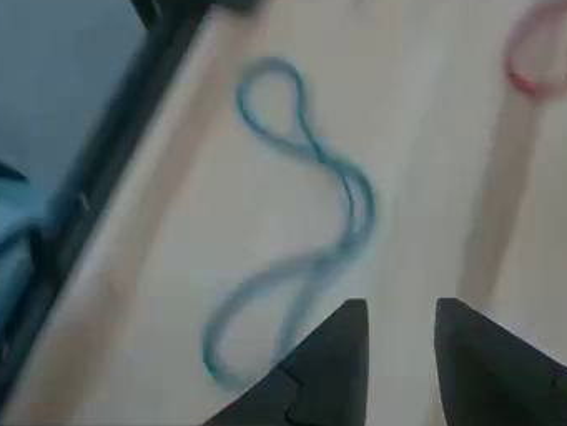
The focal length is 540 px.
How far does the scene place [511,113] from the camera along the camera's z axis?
0.193 metres

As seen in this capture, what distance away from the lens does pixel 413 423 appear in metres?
0.162

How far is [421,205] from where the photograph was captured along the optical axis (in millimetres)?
186

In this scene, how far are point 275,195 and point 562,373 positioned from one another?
135mm

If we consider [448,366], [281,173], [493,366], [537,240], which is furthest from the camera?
[281,173]

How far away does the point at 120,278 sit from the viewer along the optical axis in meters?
0.192

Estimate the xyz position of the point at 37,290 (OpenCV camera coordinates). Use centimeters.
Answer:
(-8.2, 2.6, 19.3)

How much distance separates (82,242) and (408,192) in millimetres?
116

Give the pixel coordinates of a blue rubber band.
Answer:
(361,223)

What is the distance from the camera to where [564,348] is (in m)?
0.163

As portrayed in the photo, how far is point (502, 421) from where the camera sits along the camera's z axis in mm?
68

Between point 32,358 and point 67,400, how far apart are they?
1.9 cm

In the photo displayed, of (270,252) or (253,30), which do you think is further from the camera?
(253,30)

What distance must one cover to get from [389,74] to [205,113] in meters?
0.072

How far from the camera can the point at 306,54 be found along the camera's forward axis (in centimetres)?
21.3

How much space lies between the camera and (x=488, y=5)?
21.1cm

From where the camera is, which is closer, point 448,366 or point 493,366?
point 493,366

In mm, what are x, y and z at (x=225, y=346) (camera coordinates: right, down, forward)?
(-18, 44, 179)
